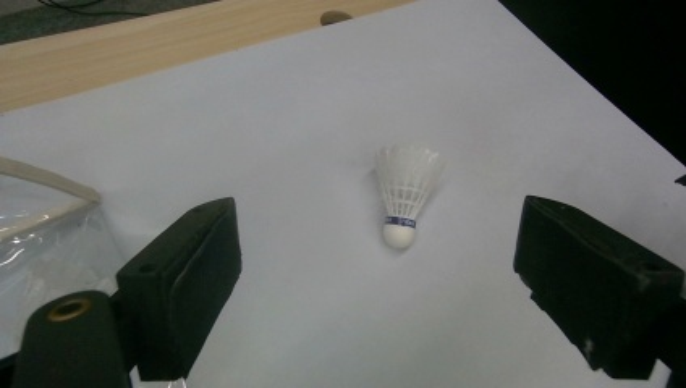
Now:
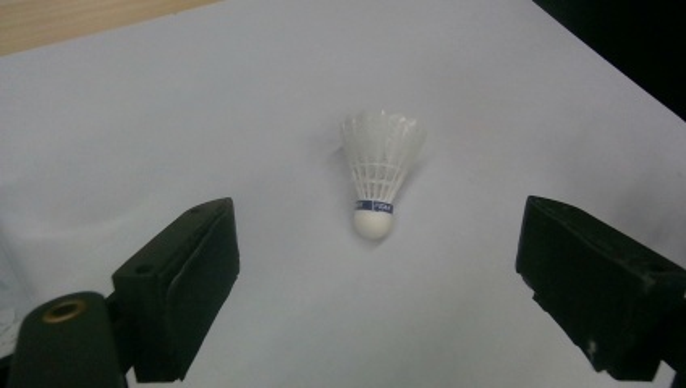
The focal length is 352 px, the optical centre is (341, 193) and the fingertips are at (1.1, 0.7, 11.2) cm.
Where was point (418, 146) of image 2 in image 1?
[438, 173]
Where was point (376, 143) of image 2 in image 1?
[404, 170]
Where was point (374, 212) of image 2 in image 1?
[400, 226]
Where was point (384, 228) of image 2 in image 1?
[408, 240]
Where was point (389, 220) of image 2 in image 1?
[412, 233]
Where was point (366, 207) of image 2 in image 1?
[394, 222]
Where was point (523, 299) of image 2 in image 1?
[523, 302]
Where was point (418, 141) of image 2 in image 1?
[439, 169]
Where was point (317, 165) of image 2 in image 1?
[352, 184]
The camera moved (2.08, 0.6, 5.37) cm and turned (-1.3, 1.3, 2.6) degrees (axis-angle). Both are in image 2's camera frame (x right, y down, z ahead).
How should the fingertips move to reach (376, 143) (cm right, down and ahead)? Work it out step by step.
Same point in image 1: (404, 170)
Lens distortion: small
Without the rotation = (404, 170) rotated by (1.3, -1.3, -2.6) degrees = (395, 159)
Parallax in x = 395 - 376 = 19 px
Pixels from centre = 395 - 341 = 54 px
Depth = (focal length × move right - pixels from centre × move ahead) / parallax = (352 × 2.08 - 54 × 5.37) / 19 = (732.16 - 289.98) / 19 = 442.18 / 19 = 23.3 cm
Right of the camera = (x - centre x) × depth / focal length = (376 - 341) × 23.3 / 352 = 2.3 cm
Down from the camera = (y - centre y) × depth / focal length = (143 - 193) × 23.3 / 352 = -3.3 cm
From the fingertips = (right, down, depth) - fingertips = (2.3, -3.3, 23.3) - (1.1, 0.7, 11.2) = (1.2, -4.0, 12.1) cm
If I closed now, would that point be between the fingertips? no
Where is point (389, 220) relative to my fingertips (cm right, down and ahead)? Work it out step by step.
Same point in image 1: (412, 233)
Lens distortion: small
Without the rotation = (412, 233) rotated by (1.3, -1.3, -2.6) degrees = (405, 222)
Parallax in x = 405 - 389 = 16 px
Pixels from centre = 405 - 341 = 64 px
Depth = (focal length × move right - pixels from centre × move ahead) / parallax = (352 × 2.08 - 64 × 5.37) / 16 = (732.16 - 343.68) / 16 = 388.48 / 16 = 24.3 cm
Right of the camera = (x - centre x) × depth / focal length = (389 - 341) × 24.3 / 352 = 3.3 cm
Down from the camera = (y - centre y) × depth / focal length = (220 - 193) × 24.3 / 352 = 1.9 cm
From the fingertips = (right, down, depth) - fingertips = (3.3, 1.9, 24.3) - (1.1, 0.7, 11.2) = (2.2, 1.2, 13.1) cm
If I closed now, would that point be between the fingertips? no
